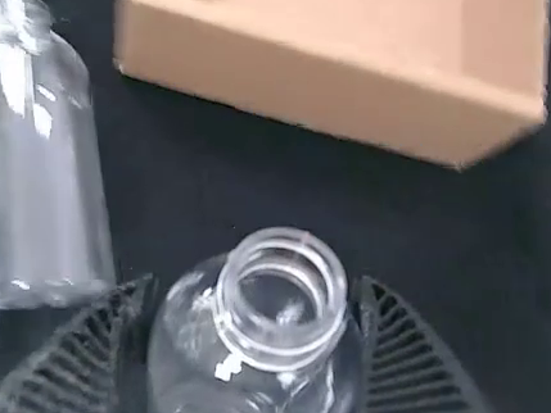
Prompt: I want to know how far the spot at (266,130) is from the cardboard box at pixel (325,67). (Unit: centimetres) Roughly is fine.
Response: I'd say 4 centimetres.

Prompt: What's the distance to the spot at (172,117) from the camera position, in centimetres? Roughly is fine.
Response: Looks like 23 centimetres.

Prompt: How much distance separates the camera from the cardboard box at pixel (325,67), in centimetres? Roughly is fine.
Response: Around 21 centimetres.

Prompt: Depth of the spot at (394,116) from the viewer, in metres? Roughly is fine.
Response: Roughly 0.23 metres from the viewpoint.

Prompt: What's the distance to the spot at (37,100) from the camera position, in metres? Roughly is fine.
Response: Looks like 0.19 metres.

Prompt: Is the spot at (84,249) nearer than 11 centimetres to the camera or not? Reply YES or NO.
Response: NO

